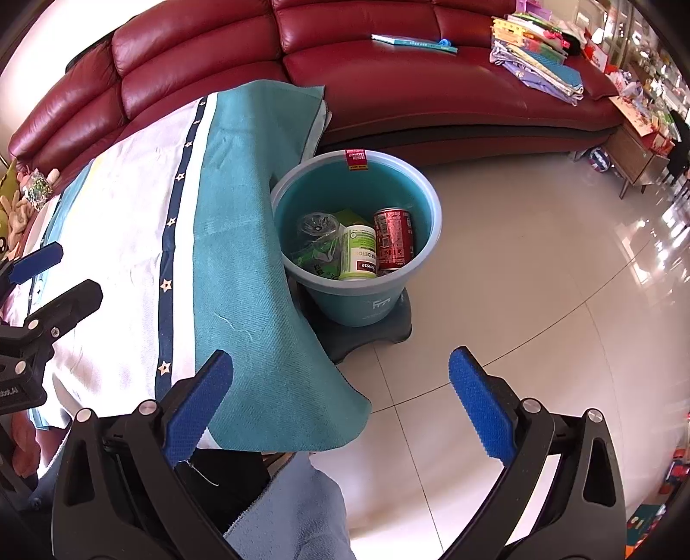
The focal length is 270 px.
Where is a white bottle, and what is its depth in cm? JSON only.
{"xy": [359, 252], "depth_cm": 35.8}
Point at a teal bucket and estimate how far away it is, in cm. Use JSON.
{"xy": [426, 203], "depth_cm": 34.0}
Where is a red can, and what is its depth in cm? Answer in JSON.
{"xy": [393, 235], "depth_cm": 38.4}
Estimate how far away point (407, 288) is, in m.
0.73
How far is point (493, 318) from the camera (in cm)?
66.9
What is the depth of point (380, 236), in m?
0.39
